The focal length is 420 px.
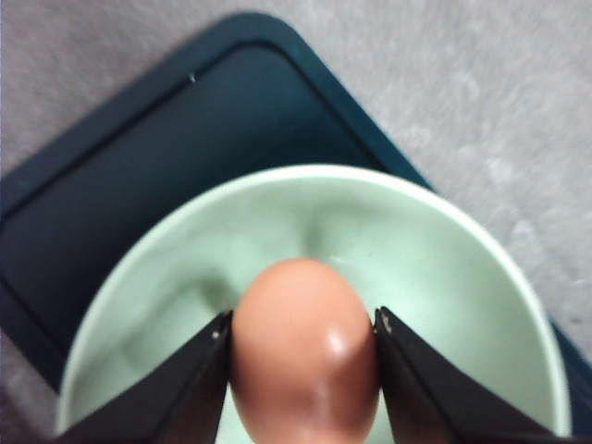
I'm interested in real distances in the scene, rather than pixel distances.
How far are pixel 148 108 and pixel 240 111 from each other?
0.04m

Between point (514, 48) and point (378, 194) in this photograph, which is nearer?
point (378, 194)

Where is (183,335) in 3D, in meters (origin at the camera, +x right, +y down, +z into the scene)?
(-0.043, 0.039, 0.146)

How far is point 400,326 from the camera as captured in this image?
11.3 centimetres

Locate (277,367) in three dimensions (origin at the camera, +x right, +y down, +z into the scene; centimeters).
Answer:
(-0.7, 3.4, 9.7)

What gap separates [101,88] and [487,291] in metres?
0.17

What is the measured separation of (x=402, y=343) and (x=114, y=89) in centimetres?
15.6

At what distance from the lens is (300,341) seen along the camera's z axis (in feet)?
0.32

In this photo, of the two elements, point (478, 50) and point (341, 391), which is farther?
point (478, 50)

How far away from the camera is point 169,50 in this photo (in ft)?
0.60

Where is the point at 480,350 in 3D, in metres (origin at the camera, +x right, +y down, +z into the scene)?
(0.057, 0.042, 0.139)

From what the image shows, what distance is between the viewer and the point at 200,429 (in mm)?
91

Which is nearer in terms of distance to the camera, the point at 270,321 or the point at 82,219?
the point at 270,321

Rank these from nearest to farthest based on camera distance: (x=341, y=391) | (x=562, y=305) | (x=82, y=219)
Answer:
(x=341, y=391) → (x=82, y=219) → (x=562, y=305)

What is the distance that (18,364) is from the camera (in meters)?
0.16

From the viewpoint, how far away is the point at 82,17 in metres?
0.18

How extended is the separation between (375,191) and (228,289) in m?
0.07

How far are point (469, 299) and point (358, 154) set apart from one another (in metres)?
0.08

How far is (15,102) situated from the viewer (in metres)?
0.17

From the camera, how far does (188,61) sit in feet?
0.58

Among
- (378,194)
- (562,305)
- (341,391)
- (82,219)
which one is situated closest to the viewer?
(341,391)

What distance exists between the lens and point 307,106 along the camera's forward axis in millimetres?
185

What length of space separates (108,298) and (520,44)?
8.25 inches
